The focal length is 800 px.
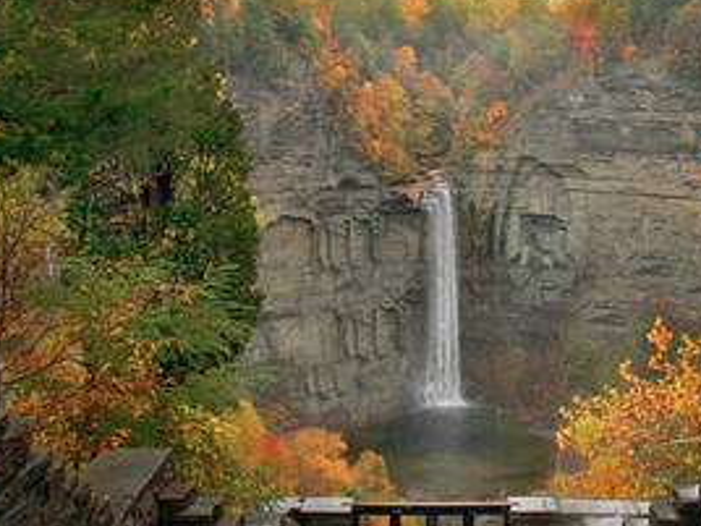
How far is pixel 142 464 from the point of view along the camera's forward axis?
6034 millimetres

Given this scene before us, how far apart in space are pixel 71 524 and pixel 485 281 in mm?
35630

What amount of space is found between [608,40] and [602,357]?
13.5 meters

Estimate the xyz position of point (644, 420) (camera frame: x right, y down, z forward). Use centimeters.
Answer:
(635, 338, 1670)

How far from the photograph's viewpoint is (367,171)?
3651 cm

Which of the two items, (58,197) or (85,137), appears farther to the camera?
(58,197)

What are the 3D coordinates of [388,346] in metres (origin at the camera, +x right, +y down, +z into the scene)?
(1.91, 3.94, 38.19)

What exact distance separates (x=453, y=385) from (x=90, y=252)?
97.7 ft

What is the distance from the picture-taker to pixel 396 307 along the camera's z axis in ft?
126

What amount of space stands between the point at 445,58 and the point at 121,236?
36.8 meters

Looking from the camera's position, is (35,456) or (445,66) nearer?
(35,456)

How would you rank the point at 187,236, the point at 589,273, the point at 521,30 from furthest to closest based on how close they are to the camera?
the point at 521,30 > the point at 589,273 > the point at 187,236

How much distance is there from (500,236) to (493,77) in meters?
9.53

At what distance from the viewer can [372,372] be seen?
123 feet

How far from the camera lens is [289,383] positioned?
34.0 metres

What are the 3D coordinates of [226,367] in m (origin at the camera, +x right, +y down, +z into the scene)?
(-1.45, 1.26, 10.00)

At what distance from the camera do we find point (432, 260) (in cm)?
3905

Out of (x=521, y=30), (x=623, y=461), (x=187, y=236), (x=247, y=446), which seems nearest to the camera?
(x=187, y=236)

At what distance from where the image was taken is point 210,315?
371 inches

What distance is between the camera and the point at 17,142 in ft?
26.0

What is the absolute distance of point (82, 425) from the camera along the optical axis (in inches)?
342

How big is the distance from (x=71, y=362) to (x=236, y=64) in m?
24.0

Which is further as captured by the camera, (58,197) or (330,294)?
(330,294)
